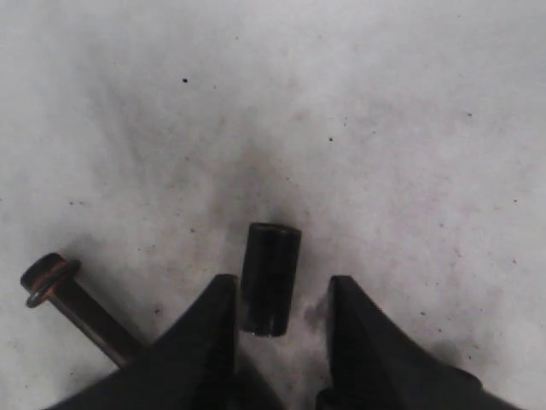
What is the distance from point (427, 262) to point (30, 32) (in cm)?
16.5

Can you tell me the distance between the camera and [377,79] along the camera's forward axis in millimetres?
147

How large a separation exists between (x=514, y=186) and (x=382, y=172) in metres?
0.04

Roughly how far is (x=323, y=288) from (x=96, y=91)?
108 mm

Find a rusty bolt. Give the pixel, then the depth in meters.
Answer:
[73, 299], 0.141 meters

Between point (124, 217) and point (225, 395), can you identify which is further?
point (124, 217)

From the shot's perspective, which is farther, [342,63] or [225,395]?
[342,63]

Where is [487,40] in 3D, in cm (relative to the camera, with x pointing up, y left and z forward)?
(5.0, -7.3, 14.4)

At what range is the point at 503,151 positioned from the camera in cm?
14.3

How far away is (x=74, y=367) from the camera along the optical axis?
0.15m

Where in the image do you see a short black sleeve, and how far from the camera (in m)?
(270, 278), 0.131 m

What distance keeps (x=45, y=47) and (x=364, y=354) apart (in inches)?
5.97

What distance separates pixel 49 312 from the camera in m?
0.15

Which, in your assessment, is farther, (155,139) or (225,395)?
(155,139)

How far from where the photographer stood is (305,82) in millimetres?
149

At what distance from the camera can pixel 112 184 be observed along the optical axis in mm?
153

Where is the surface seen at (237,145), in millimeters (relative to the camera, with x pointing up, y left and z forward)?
(15, 13, 150)

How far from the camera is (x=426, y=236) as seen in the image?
144 mm

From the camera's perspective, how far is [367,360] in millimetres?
77
